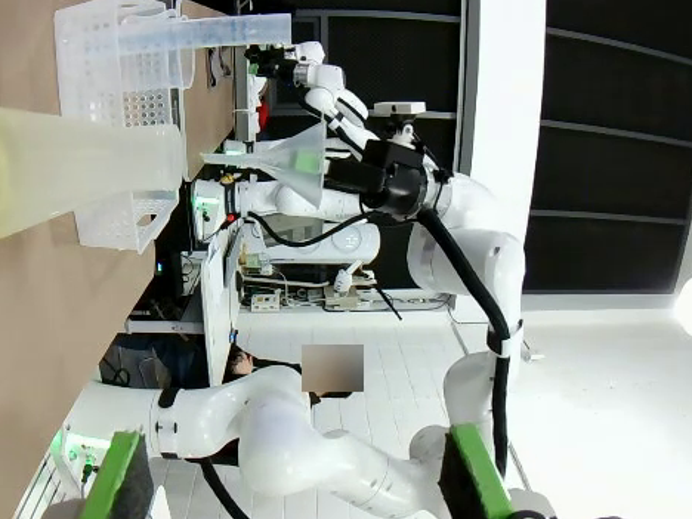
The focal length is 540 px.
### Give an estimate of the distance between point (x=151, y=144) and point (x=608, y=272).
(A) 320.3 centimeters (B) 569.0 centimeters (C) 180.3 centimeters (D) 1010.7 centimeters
(B)

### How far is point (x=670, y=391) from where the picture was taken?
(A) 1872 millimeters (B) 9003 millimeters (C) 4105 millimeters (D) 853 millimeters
(C)

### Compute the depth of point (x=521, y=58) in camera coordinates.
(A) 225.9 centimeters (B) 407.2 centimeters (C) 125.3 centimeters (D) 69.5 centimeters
(B)

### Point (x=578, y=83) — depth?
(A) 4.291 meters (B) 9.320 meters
(A)

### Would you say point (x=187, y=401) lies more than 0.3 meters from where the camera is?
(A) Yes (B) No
(A)

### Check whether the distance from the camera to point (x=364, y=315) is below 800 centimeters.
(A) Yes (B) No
(A)

